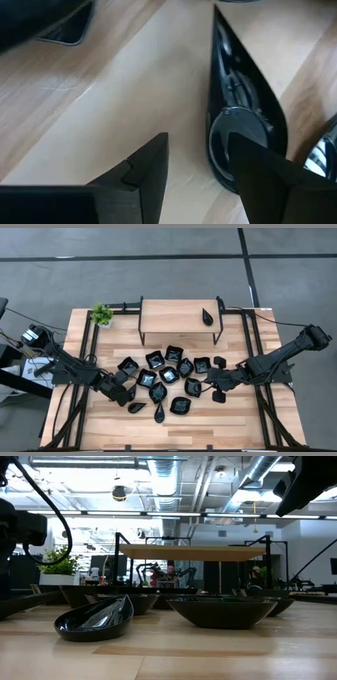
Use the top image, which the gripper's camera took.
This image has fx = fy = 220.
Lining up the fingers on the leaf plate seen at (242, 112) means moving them 2.2 cm right and 1.5 cm up.
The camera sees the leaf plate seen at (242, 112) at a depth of 11.1 cm.
